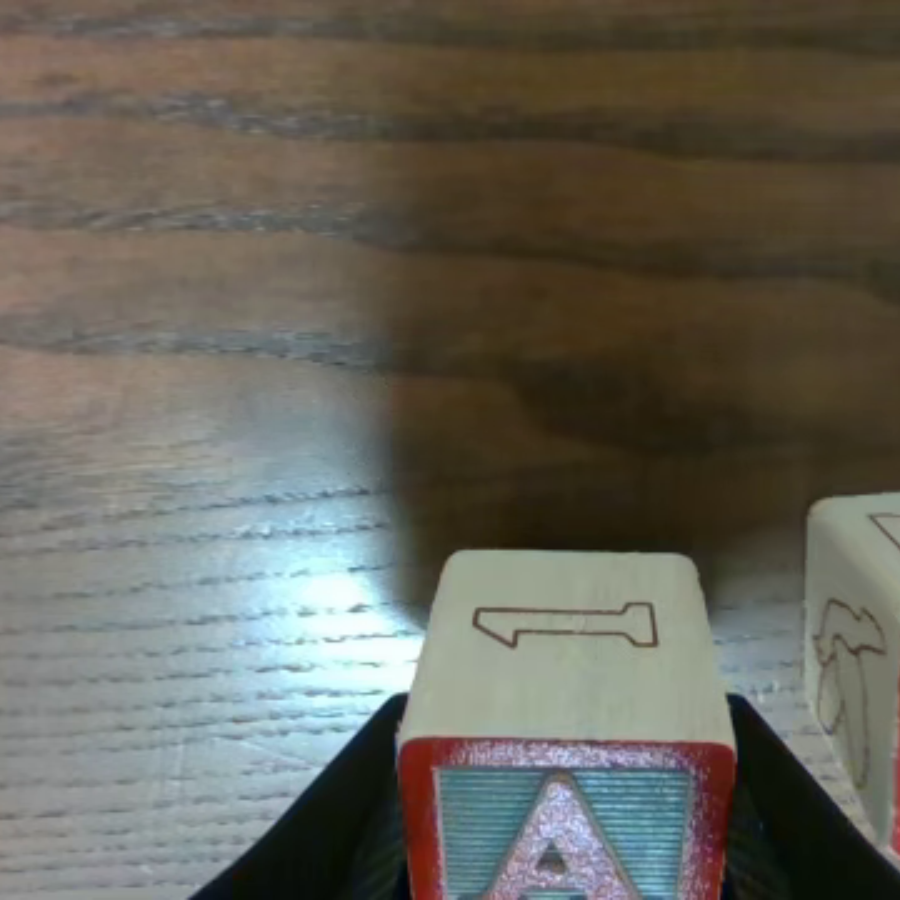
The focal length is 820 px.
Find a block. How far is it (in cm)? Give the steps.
Position in the image: (566, 738)
Endpoints: (401, 725), (731, 725)
Apparent span = 731 - 401 = 330 px
Real span ≈ 2.9 cm
Depth = focal length · real span / apparent span = 820 · 2.9 / 330 = 7.2 cm
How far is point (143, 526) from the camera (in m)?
0.106
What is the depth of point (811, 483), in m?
0.105
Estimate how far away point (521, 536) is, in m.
0.107
